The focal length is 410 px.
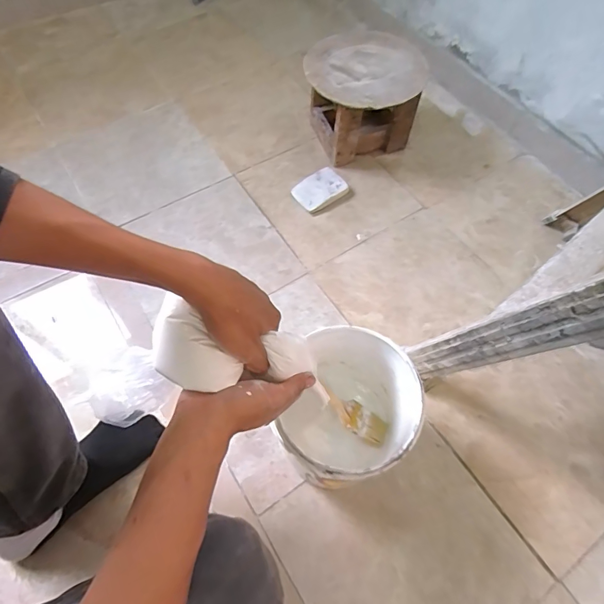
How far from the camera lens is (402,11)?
0.990 metres

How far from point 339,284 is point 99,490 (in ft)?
1.633

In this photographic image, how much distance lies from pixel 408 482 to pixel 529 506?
0.564 feet

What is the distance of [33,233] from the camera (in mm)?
264

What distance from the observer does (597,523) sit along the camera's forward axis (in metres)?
0.580

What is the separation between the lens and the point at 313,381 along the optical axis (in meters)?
0.425

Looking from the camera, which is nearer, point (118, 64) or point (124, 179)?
point (124, 179)

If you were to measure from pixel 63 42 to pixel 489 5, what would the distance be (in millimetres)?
992

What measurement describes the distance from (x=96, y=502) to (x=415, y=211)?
75.3 centimetres

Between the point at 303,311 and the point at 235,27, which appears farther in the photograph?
the point at 235,27

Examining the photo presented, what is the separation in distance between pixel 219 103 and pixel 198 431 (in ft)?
2.842

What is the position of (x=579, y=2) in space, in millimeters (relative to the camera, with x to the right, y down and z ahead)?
(500, -540, 731)

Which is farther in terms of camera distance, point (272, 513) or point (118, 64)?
point (118, 64)

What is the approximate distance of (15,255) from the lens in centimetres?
27.6

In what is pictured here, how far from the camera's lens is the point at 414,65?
0.770 metres

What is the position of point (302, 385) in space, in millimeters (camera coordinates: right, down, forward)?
(0, 85, 416)

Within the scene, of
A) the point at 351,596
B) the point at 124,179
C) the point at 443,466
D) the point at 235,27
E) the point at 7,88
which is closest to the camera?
the point at 351,596

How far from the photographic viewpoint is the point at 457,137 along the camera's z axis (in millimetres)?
941

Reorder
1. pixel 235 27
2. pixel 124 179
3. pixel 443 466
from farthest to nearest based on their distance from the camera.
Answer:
1. pixel 235 27
2. pixel 124 179
3. pixel 443 466

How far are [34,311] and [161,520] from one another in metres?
0.555

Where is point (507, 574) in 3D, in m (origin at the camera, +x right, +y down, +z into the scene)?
(0.279, 0.371, 0.551)

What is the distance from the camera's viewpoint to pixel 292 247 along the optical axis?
793mm

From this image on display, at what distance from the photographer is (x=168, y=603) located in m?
0.276
